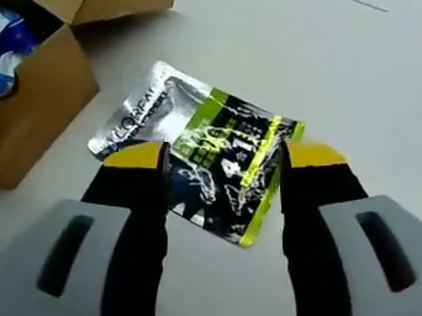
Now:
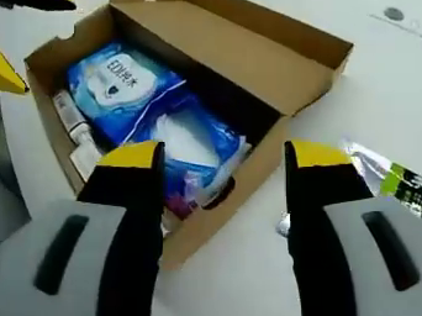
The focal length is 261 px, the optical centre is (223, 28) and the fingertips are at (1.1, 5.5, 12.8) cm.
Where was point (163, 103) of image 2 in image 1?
[7, 39]
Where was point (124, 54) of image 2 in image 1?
out of view
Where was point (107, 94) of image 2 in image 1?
out of view
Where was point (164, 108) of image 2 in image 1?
[10, 44]
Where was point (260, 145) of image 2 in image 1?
[43, 45]
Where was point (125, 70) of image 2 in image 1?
out of view
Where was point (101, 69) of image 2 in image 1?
out of view
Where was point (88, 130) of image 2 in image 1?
out of view
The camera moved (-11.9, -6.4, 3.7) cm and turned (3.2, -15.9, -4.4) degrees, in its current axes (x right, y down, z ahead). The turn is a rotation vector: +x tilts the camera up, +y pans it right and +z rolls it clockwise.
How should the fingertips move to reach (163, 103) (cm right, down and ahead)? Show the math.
In image 1: (7, 39)
Lens distortion: too large to triangulate
Estimated depth ≈ 24.0 cm
Right of the camera ≈ -5.8 cm
Down from the camera ≈ 7.2 cm
Offset = (right, down, depth) - fingertips = (-5.8, 7.2, 24.0) - (1.1, 5.5, 12.8) = (-6.9, 1.7, 11.2) cm
Would the fingertips close on that exact spot? no
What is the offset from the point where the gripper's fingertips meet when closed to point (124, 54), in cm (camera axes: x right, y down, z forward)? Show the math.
In image 1: out of view, so can't triangulate
Estimated depth ≈ 33.1 cm
Right of the camera ≈ -13.4 cm
Down from the camera ≈ 3.5 cm
Offset = (right, down, depth) - fingertips = (-13.4, 3.5, 33.1) - (1.1, 5.5, 12.8) = (-14.5, -2.0, 20.3) cm
Would the fingertips close on that exact spot? no
